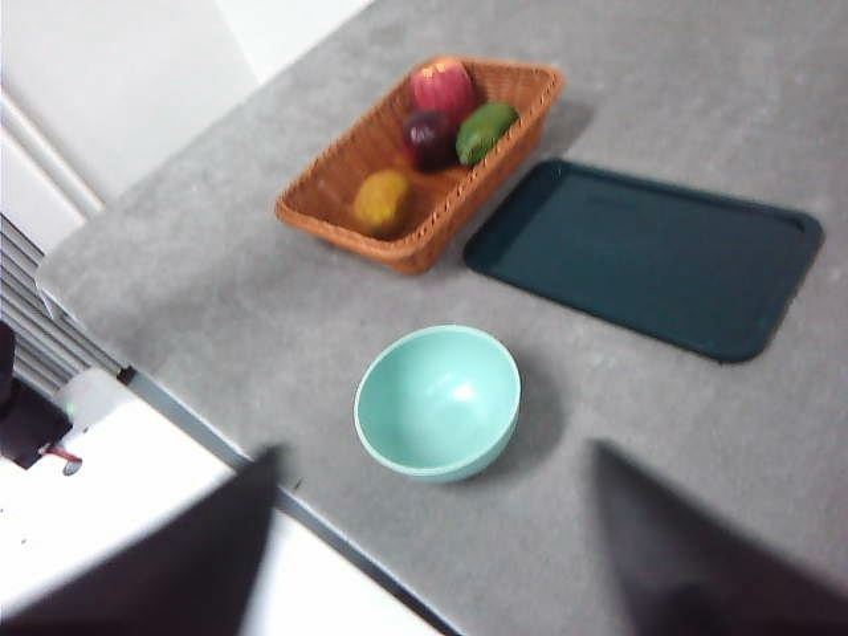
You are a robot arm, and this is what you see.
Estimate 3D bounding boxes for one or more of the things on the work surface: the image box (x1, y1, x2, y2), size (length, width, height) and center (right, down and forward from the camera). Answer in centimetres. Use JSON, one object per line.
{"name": "mint green bowl", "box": [354, 326, 521, 481], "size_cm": [11.8, 11.1, 5.8], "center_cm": [1.2, 7.1, 43.4]}

